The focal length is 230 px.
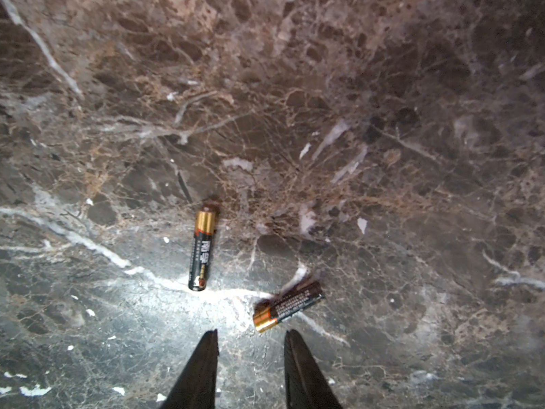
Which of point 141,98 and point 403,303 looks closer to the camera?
point 141,98

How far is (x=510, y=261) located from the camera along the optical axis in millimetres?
142

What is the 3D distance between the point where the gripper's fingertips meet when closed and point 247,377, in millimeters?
72

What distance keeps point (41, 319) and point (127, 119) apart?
129 mm

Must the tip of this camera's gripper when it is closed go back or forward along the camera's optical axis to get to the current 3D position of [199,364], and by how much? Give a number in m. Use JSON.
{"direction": "back", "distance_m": 0.024}

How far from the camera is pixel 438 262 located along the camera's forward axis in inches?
5.48

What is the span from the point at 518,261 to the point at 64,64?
0.862ft

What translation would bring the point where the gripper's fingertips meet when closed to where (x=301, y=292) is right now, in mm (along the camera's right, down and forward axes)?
(26, -7, 36)

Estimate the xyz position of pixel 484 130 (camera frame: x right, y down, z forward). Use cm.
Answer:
(10.6, -3.5, 12.9)

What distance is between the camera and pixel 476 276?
5.61 inches

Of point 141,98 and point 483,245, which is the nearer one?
point 141,98

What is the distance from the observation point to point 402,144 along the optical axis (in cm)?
12.7

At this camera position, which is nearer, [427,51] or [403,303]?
[427,51]

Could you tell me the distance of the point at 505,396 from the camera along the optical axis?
15.8cm

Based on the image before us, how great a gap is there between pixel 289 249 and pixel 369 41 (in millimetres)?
105

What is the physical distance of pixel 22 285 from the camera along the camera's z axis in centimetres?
12.2

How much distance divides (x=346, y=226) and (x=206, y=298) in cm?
9.0

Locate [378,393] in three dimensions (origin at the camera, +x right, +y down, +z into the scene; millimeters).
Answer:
(68, 114, 151)

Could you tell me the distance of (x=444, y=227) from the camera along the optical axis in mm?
136

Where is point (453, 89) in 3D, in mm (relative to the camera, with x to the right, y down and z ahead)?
(88, -53, 125)

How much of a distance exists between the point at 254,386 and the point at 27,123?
7.64 inches

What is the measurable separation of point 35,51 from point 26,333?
15.4 centimetres

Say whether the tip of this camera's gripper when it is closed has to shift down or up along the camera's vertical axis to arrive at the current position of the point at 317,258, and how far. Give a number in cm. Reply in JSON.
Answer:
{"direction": "up", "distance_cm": 2.4}

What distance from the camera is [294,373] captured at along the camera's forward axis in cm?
7.1

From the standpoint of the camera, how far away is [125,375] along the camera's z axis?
0.137m
